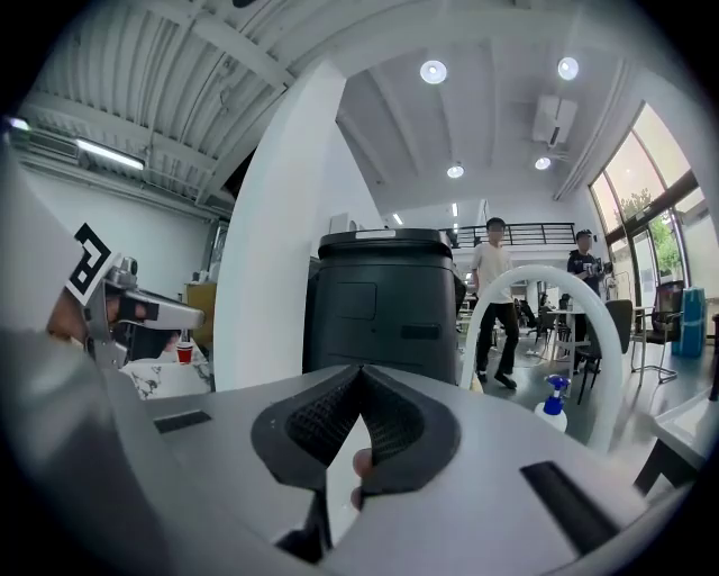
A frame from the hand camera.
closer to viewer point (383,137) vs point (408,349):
Point (408,349).
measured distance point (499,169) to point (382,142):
3.75 m.
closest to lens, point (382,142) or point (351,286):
Point (351,286).
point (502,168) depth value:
3.71 m.
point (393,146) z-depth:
4.14 m.
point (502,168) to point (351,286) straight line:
6.50 m.
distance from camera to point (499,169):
3.81 m.
